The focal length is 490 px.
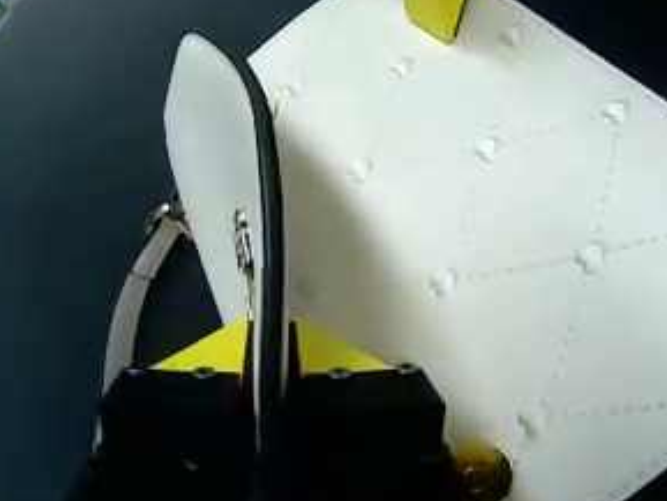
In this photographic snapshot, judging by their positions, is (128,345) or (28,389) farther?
(28,389)

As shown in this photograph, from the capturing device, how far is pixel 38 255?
0.911 feet

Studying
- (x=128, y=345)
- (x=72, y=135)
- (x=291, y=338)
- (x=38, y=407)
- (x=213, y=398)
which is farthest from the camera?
(x=72, y=135)

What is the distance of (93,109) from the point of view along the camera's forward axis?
292 mm

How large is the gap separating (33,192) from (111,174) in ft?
0.304

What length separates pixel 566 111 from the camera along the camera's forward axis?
0.410ft

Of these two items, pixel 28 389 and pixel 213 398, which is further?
pixel 28 389

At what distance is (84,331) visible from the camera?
23.8 cm

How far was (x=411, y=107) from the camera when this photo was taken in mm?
158

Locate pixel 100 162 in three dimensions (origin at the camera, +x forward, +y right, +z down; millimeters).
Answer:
(270, -142, -50)

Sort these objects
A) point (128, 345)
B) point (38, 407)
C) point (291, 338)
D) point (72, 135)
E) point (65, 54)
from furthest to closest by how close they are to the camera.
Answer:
point (65, 54), point (72, 135), point (38, 407), point (128, 345), point (291, 338)

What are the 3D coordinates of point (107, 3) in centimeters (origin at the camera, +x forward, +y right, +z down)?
(33.4, -18.6, -19.9)

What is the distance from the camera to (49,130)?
314mm

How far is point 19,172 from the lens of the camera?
1.050ft

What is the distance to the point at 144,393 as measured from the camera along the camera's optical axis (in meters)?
0.087

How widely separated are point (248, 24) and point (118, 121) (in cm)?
10.2

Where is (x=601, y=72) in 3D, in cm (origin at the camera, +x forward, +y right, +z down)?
(12.0, 8.0, -4.7)

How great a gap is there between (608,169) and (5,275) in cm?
35.2

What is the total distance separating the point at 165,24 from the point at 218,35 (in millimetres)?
60

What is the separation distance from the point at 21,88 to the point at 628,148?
459mm

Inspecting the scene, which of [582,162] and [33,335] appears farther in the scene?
[33,335]

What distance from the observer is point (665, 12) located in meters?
0.146

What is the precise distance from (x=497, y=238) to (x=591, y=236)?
2.7 cm
